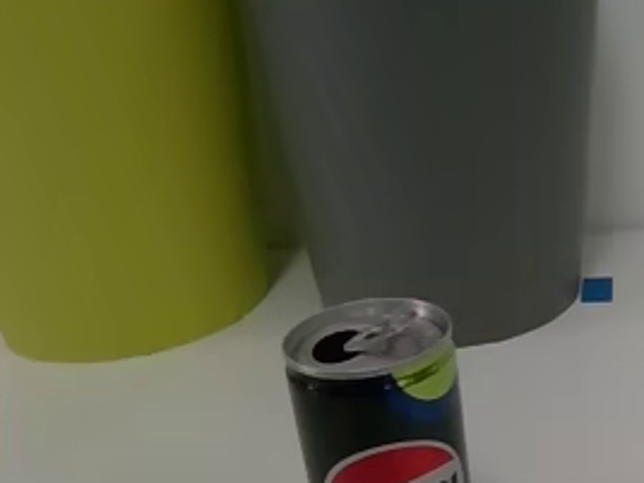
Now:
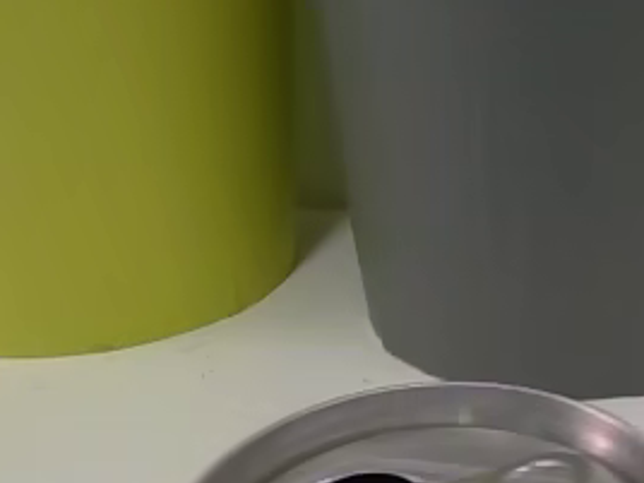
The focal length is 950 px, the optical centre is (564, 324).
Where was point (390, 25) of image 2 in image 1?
[323, 135]
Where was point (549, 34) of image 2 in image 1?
[414, 134]
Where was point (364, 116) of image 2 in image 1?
[311, 187]
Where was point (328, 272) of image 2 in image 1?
[291, 290]
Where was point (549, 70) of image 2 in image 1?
[416, 154]
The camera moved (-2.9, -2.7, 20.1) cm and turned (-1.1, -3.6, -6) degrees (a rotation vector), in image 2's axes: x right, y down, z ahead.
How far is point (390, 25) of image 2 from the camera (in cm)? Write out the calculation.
In image 1: (323, 135)
Lens distortion: small
With the camera's turn undone = (323, 135) rotated by (1.1, 3.6, 6) degrees = (406, 98)
Parallax in y = 98 - 25 = 73 px
Pixels from centre = 98 - 324 = -226 px
Depth = (focal length × move down - pixels from centre × move ahead) / parallax = (950 × (-2.7) - (-226) × 20.1) / 73 = (-2565 - (-4542.6)) / 73 = 1977.6 / 73 = 27.1 cm
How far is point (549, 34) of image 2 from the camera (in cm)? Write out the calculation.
In image 1: (414, 134)
Lens distortion: small
With the camera's turn undone = (414, 134) rotated by (1.1, 3.6, 6) degrees = (496, 105)
Parallax in y = 105 - 34 = 71 px
Pixels from centre = 105 - 324 = -219 px
Depth = (focal length × move down - pixels from centre × move ahead) / parallax = (950 × (-2.7) - (-219) × 20.1) / 71 = (-2565 - (-4401.9)) / 71 = 1836.9 / 71 = 25.9 cm
